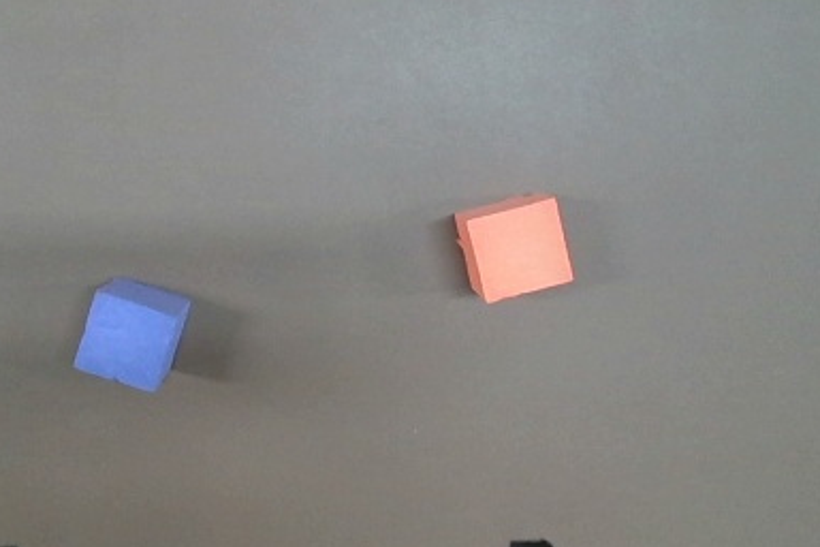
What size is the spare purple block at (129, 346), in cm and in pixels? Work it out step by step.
Actual size ~ 7.2 cm
Edges: (118, 381), (149, 285)
Size in pixels = sqrt((149 - 118)**2 + (381 - 285)**2) = 101 px
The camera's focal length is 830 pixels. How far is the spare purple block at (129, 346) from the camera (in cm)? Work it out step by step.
Distance = focal length * actual size / size in pixels = 830 * 7.2 / 101 = 59.2 cm
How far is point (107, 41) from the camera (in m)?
0.602
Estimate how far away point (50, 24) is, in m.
0.601
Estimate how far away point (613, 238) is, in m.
0.612
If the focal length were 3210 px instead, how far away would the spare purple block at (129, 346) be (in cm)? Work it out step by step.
Distance = focal length * actual size / size in pixels = 3210 * 7.2 / 101 = 228.8 cm
